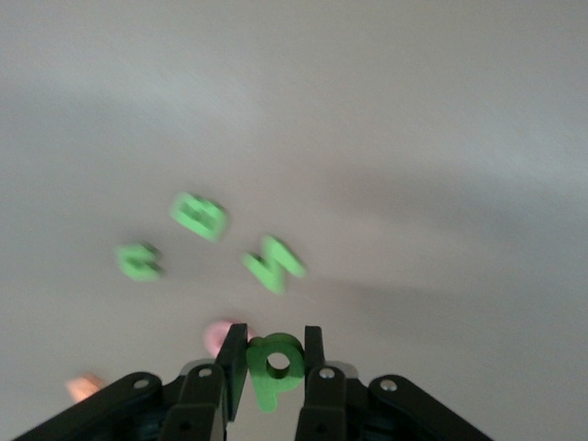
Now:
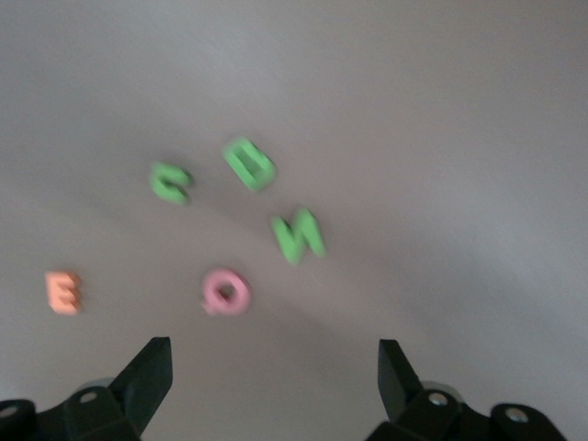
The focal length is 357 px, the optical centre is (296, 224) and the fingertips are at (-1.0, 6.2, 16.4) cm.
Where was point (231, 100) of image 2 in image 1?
[158, 163]
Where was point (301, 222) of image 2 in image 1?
[270, 251]
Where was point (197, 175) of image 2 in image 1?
[159, 244]
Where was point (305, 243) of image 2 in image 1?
[282, 269]
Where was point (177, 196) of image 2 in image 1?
[149, 272]
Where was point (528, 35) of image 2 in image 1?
out of view
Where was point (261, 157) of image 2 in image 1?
[207, 205]
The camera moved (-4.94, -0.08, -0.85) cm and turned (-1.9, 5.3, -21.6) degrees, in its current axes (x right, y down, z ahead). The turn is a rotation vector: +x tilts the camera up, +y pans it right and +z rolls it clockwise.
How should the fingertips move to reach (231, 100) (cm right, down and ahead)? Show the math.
Same point in image 1: (158, 163)
Lens distortion: small
Corrected for the turn = (158, 163) rotated by (1.9, -5.3, 21.6) degrees = (154, 93)
Parallax in x = 154 - 231 = -77 px
Pixels from centre = 154 - 296 = -142 px
Depth = (focal length * move right - pixels from centre * move ahead) / parallax = (357 * (-4.94) - (-142) * (-0.85)) / (-77) = (-1763.58 - 120.7) / (-77) = -1884.28 / (-77) = 24.5 cm
Right of the camera = (x - centre x) * depth / focal length = (231 - 296) * 24.5 / 357 = -4.5 cm
Down from the camera = (y - centre y) * depth / focal length = (100 - 224) * 24.5 / 357 = -8.5 cm
From the fingertips = (right, down, depth) - fingertips = (-4.5, -8.5, 24.5) - (-1.0, 6.2, 16.4) = (-3.5, -14.7, 8.1) cm
Between the fingers? no
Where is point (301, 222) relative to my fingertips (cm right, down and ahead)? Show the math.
Same point in image 1: (270, 251)
Lens distortion: small
Corrected for the turn = (270, 251) rotated by (1.9, -5.3, 21.6) degrees = (231, 222)
Parallax in x = 231 - 301 = -70 px
Pixels from centre = 231 - 296 = -65 px
Depth = (focal length * move right - pixels from centre * move ahead) / parallax = (357 * (-4.94) - (-65) * (-0.85)) / (-70) = (-1763.58 - 55.25) / (-70) = -1818.83 / (-70) = 26.0 cm
Right of the camera = (x - centre x) * depth / focal length = (301 - 296) * 26.0 / 357 = 0.4 cm
Down from the camera = (y - centre y) * depth / focal length = (222 - 224) * 26.0 / 357 = -0.1 cm
From the fingertips = (right, down, depth) - fingertips = (0.4, -0.1, 26.0) - (-1.0, 6.2, 16.4) = (1.4, -6.3, 9.6) cm
Between the fingers? no
